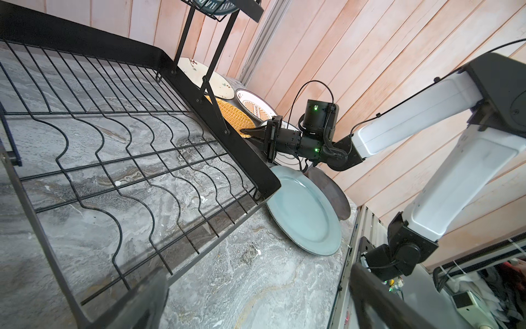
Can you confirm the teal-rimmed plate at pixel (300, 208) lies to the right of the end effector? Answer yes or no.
Yes.
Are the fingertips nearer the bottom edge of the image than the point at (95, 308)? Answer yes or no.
No.
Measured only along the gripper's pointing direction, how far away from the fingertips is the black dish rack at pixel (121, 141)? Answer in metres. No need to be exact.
0.22 metres.
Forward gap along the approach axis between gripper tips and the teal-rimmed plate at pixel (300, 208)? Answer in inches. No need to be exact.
11 inches.
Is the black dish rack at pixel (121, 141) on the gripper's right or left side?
Left.
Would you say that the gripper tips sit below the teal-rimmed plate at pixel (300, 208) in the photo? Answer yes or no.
Yes.
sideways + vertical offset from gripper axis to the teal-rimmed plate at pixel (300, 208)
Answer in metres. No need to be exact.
Right 0.10 metres / down 0.18 metres.
